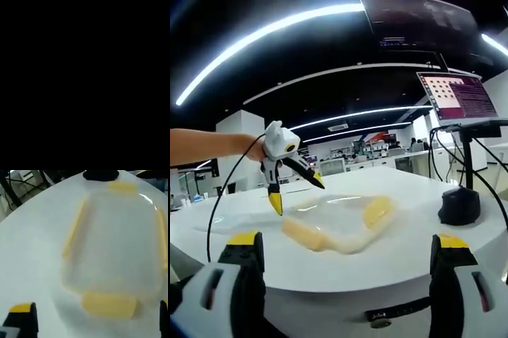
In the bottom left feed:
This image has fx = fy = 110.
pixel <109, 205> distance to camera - 0.20 metres
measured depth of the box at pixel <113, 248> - 0.16 metres
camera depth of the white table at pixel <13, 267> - 0.20 metres
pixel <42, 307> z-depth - 0.15 metres
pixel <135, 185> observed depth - 0.22 metres
